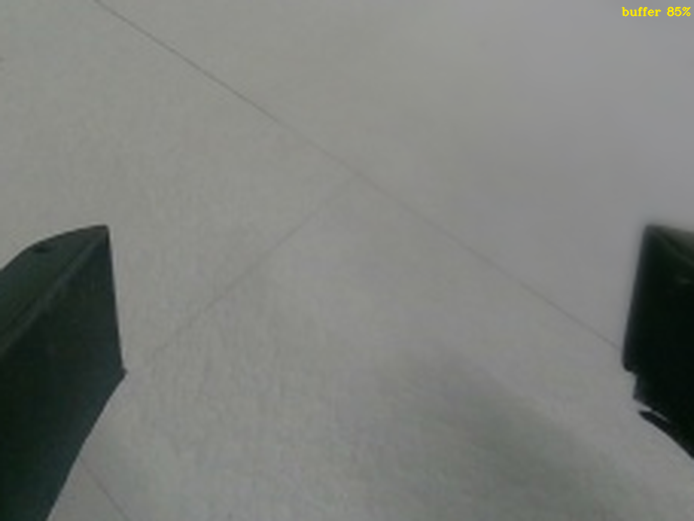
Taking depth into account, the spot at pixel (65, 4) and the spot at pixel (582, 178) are 7.2 in apart.
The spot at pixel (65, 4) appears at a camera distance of 8.8 in.
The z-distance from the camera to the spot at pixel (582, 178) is 6.6 in.
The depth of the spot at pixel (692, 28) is 7.5 in.
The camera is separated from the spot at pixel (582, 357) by 5.6 in.
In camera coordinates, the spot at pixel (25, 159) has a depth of 7.3 in.
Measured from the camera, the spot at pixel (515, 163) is 6.7 in away.
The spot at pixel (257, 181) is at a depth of 6.8 in.
